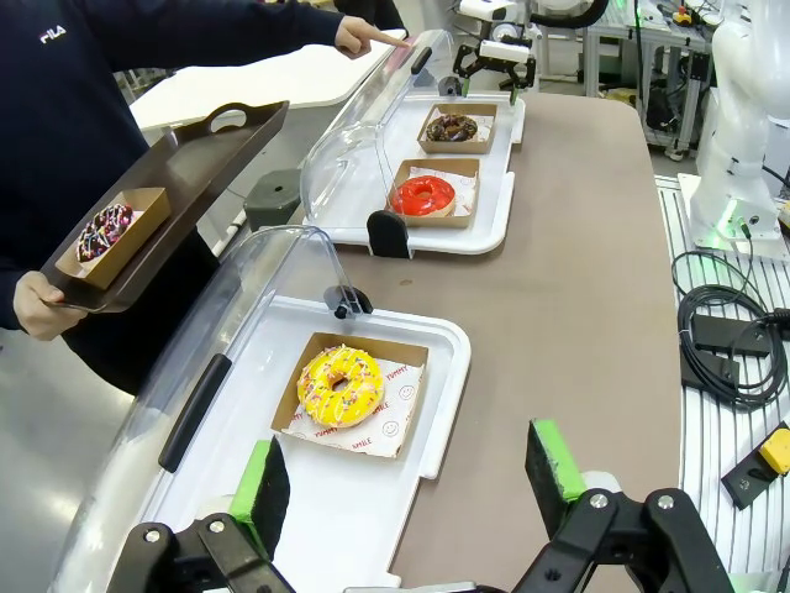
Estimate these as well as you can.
Q: Out of the paper box @ (x=379, y=435) and the red donut @ (x=426, y=194), which is larger in reality?
A: The paper box
Q: Determine whether the paper box @ (x=379, y=435) is down or up from the red donut @ (x=426, y=194) in the image.
A: Down
Q: Compared with 20 cm, is the yellow donut @ (x=347, y=407) narrower? (yes/no)
A: Yes
Q: The cardboard box @ (x=149, y=200) stays where it is. Does the paper box @ (x=379, y=435) need to be moved left or right to reach it?
A: Left
Q: To bring the cardboard box @ (x=149, y=200) to the red donut @ (x=426, y=194), is the motion to the right or to the left in the image?
A: Right
Q: Should the red donut @ (x=426, y=194) go down or up in the frame in order to reach the yellow donut @ (x=347, y=407)?
A: Down
Q: Picture-wise, does getting the cardboard box @ (x=149, y=200) to the paper box @ (x=379, y=435) require moving it down or up?
A: Down
Q: In the picture, is the cardboard box @ (x=149, y=200) further left or further right than the yellow donut @ (x=347, y=407)?
A: Left
